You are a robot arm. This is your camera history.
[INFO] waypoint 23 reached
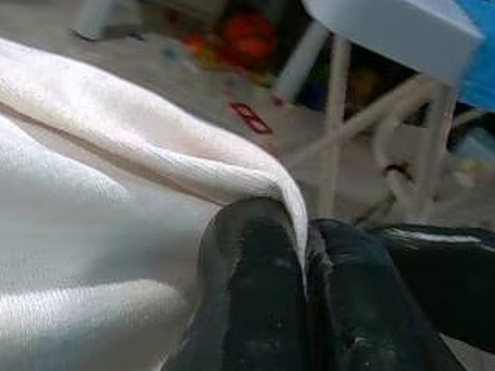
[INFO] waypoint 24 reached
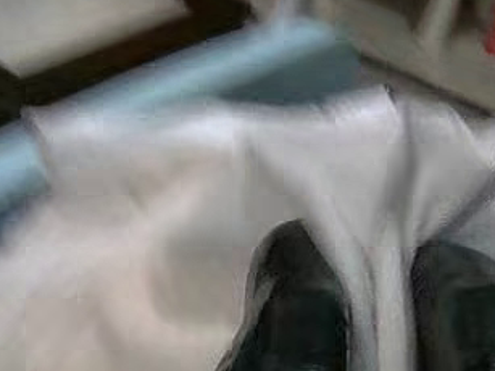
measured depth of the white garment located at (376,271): 8.0 centimeters
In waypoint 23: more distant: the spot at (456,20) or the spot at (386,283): the spot at (456,20)
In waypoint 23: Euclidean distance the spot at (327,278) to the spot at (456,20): 45.7 centimeters
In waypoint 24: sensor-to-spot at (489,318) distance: 6.6 centimeters
